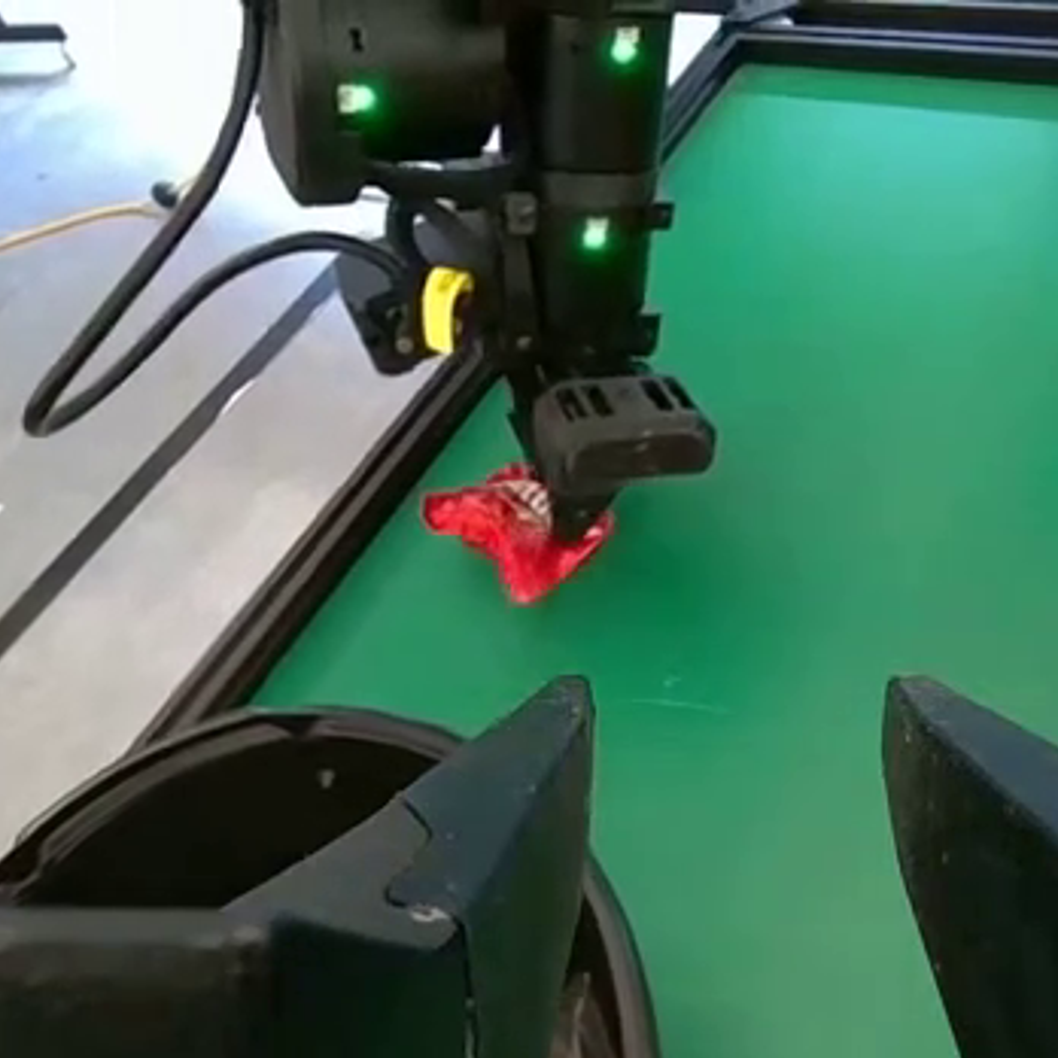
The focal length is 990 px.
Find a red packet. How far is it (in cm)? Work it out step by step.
Pixel: (497, 515)
Edges: (480, 486), (576, 571)
Size in pixels = √((576 - 480)² + (571 - 486)²) = 128 px
Actual size ≈ 5.5 cm
Distance from the camera = focal length · actual size / size in pixels = 990 · 5.5 / 128 = 42.5 cm
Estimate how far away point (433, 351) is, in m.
0.341
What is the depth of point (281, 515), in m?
1.719
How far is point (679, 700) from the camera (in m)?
0.377
